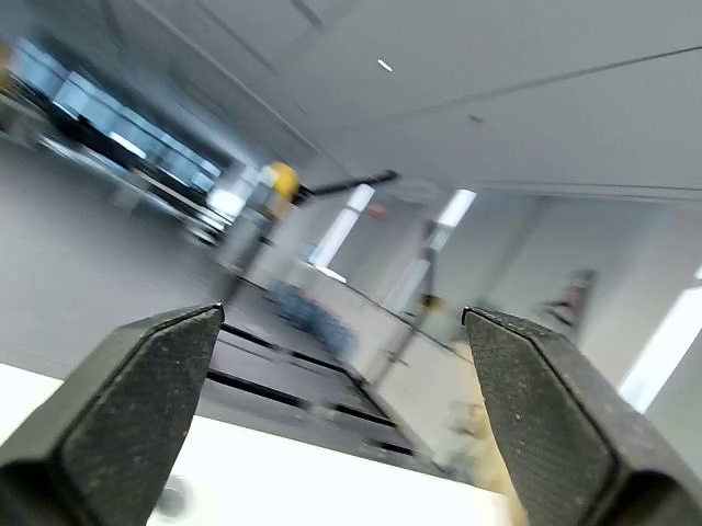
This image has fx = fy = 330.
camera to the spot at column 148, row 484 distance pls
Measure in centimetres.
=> 6.6
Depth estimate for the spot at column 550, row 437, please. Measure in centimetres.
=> 6.1
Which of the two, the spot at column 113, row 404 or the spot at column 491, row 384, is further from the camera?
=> spot at column 491, row 384
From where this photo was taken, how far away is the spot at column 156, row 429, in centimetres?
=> 6.9
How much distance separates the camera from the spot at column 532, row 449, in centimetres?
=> 6.6
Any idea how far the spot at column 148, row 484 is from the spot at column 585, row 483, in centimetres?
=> 7.9
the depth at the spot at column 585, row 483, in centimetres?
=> 5.3
